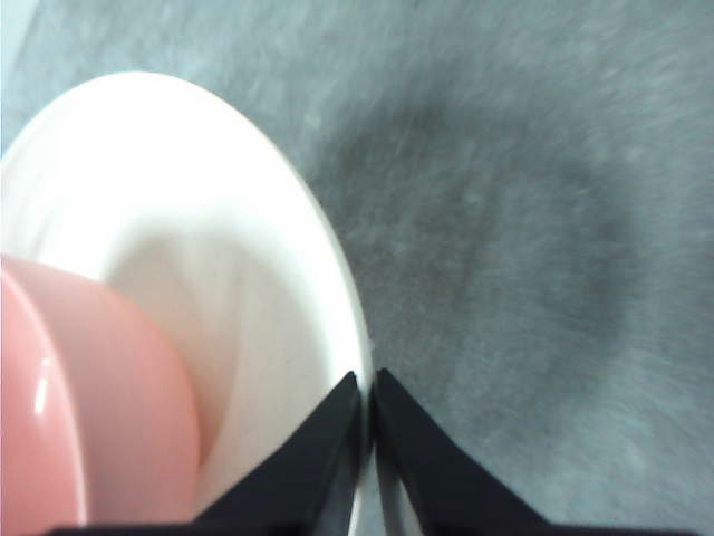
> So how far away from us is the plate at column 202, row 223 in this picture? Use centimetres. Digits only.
17.9
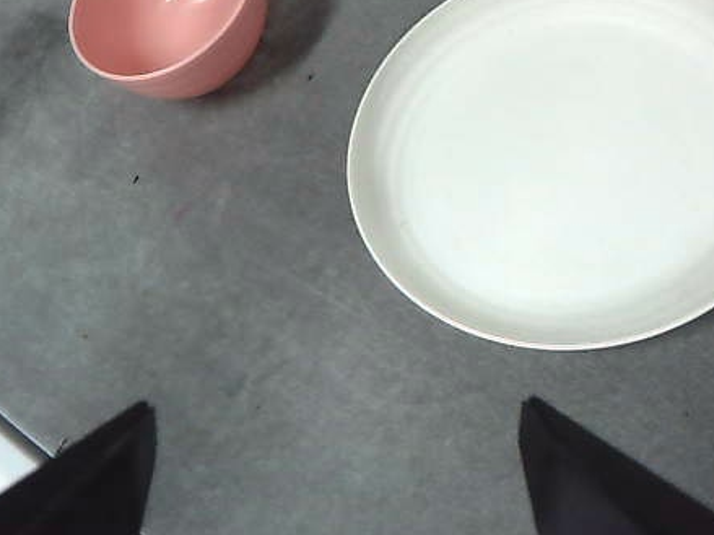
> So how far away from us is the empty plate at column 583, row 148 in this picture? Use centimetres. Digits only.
35.4
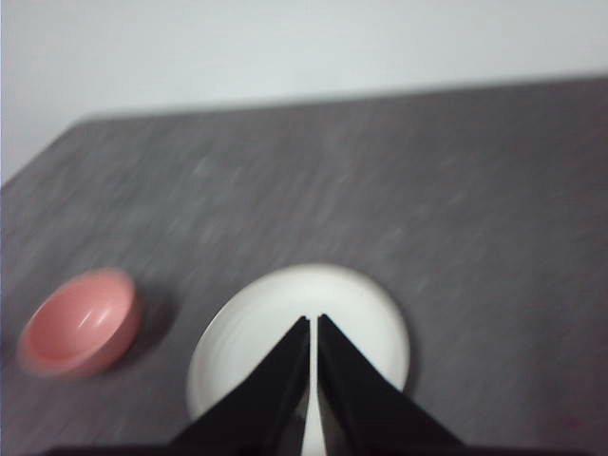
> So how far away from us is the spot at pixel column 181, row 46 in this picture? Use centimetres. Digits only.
78.8
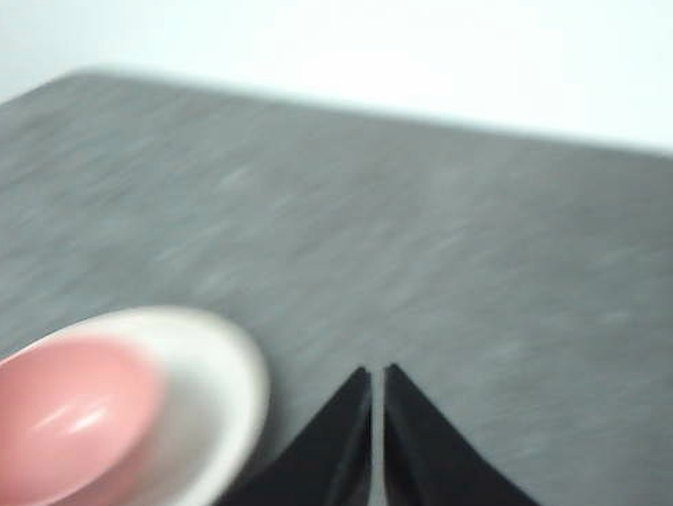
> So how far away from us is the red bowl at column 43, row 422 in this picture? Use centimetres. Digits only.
40.9
